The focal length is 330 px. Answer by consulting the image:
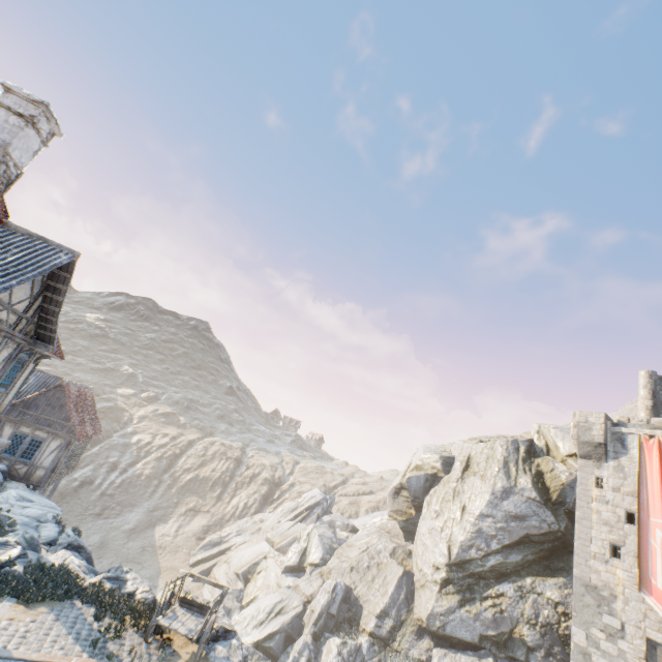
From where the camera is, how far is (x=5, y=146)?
1113 centimetres

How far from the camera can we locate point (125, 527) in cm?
3778

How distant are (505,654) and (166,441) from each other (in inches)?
2103

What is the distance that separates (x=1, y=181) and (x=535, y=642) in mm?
34074

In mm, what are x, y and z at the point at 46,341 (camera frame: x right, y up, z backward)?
(-10190, -388, -11836)

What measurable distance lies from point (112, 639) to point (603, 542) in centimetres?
2329

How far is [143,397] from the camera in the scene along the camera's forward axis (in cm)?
6969

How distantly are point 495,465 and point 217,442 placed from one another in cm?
5175

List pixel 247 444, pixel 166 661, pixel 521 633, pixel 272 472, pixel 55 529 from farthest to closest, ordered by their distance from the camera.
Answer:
pixel 247 444, pixel 272 472, pixel 521 633, pixel 55 529, pixel 166 661

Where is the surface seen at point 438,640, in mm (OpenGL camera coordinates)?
(7338, -21234, -22688)

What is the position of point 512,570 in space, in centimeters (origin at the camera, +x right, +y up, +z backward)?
(1188, -1567, -2166)

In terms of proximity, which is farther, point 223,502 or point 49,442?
point 223,502

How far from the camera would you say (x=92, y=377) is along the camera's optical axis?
66000mm

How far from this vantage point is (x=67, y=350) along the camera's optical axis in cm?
7106

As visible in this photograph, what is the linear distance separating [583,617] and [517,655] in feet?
17.0

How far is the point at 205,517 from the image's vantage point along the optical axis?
4378 cm

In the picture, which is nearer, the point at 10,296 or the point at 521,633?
the point at 10,296

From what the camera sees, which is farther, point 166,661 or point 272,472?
point 272,472

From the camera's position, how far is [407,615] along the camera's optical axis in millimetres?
24484

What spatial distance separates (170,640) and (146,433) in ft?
175

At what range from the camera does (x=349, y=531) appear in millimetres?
36125

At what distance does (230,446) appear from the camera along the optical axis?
63.0 m

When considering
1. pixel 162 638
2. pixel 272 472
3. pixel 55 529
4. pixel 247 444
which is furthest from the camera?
pixel 247 444
